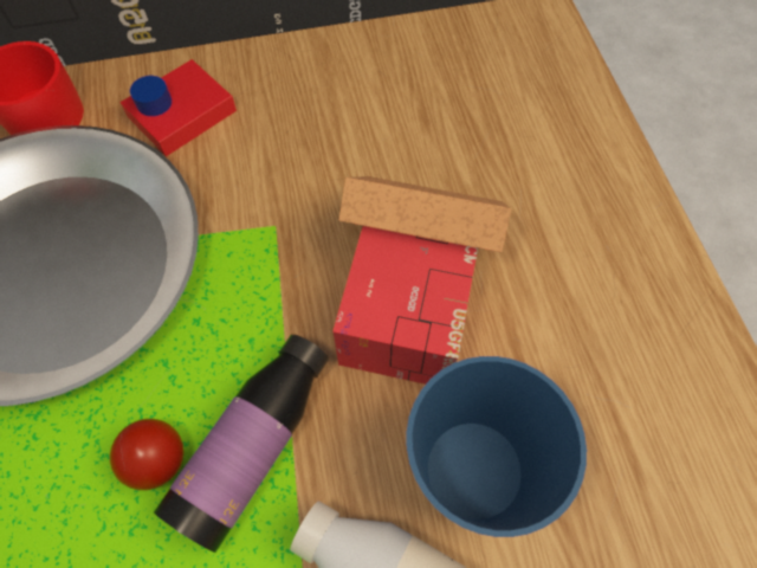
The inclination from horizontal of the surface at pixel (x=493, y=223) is 38 deg.
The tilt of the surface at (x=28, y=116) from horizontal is 89 deg.
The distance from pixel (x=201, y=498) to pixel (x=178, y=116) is 30.1 cm.
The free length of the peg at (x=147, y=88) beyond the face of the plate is 1.6 cm.
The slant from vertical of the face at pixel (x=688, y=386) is 90 deg.
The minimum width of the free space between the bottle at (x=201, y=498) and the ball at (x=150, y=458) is 0.5 cm.
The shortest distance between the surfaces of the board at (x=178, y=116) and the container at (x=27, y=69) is 3.6 cm.
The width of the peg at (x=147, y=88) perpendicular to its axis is 2.8 cm.
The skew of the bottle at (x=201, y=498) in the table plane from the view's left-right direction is 60 deg.
